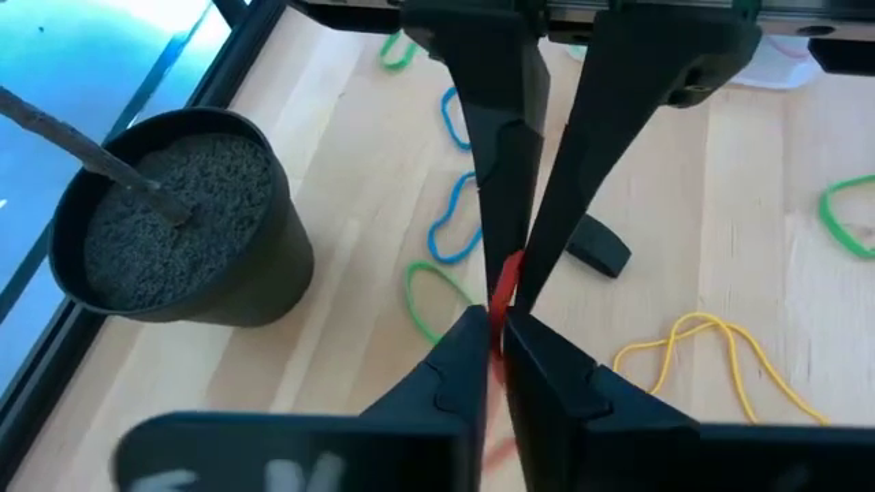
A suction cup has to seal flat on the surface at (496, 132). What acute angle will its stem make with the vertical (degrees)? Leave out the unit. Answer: 41
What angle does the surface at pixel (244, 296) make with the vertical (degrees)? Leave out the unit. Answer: 13
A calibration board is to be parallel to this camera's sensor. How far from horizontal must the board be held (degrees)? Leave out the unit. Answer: 26
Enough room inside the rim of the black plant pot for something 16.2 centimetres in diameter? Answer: No.
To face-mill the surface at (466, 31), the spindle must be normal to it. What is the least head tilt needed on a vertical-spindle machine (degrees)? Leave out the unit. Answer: 66
